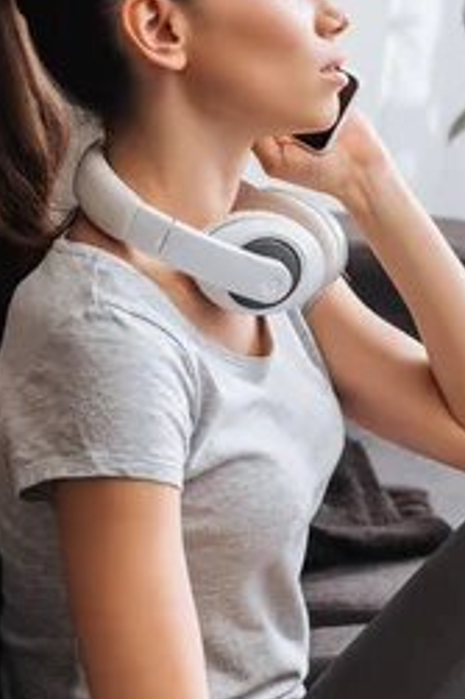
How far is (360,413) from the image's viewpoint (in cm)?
162

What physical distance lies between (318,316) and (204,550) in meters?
0.31

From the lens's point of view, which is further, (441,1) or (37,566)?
(441,1)

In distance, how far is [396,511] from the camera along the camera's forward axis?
210cm

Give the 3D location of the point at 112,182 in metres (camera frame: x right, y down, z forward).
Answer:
(-0.07, -0.10, 1.33)

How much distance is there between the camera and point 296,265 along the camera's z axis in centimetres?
137

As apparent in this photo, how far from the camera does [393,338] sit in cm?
162

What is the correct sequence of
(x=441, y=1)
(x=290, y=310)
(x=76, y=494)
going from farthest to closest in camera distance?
(x=441, y=1)
(x=290, y=310)
(x=76, y=494)

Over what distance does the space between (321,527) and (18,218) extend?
710 millimetres

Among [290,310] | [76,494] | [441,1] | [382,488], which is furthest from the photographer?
[441,1]

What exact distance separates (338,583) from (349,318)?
42 cm

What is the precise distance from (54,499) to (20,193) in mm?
231

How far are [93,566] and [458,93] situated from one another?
2.07 meters

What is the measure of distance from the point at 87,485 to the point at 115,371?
0.26 ft

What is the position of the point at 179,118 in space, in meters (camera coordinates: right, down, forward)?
(-0.03, -0.15, 1.39)

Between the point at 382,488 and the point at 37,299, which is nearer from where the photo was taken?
the point at 37,299

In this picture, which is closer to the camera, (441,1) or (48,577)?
(48,577)

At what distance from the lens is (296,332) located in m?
1.54

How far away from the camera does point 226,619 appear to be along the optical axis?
140 cm

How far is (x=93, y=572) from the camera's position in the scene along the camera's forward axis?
1.18m

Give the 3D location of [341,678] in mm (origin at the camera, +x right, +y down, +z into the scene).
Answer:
(73, 220, 1439)

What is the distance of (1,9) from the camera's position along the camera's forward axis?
1.38 m

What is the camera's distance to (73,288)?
129 cm
